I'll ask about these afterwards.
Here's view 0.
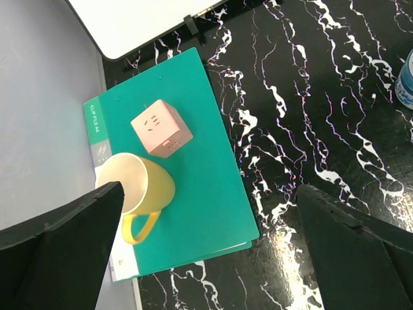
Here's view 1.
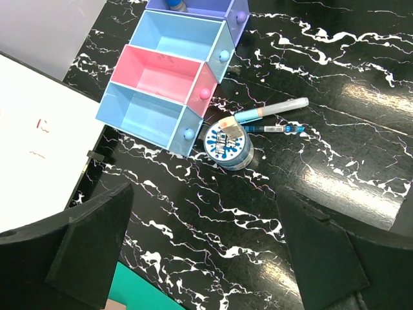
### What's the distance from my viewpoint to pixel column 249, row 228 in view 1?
About 0.393 m

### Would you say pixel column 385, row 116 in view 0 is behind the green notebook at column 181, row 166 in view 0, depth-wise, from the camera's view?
No

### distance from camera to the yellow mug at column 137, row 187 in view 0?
About 0.422 m

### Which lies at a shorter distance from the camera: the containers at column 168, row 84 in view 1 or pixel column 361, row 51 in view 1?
Pixel column 361, row 51 in view 1

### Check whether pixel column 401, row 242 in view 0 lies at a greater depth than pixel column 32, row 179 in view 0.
No

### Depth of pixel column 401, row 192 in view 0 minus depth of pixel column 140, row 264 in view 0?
About -0.114 m

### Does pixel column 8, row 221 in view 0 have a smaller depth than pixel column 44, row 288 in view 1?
No

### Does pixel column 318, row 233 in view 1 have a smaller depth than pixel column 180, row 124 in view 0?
Yes

